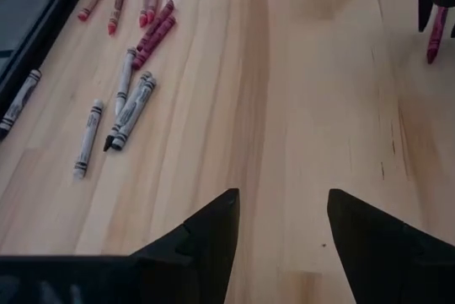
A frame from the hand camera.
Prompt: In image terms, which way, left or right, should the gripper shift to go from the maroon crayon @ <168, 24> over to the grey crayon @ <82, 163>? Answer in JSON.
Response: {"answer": "left"}

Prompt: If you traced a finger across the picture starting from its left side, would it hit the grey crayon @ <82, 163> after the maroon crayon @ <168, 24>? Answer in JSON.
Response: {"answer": "no"}

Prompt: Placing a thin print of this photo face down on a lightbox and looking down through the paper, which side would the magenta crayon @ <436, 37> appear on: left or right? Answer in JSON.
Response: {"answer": "left"}

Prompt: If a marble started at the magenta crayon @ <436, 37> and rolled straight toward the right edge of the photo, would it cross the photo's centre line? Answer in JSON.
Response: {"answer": "no"}

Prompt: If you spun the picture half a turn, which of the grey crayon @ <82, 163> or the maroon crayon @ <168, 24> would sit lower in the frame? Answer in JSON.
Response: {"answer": "the maroon crayon"}

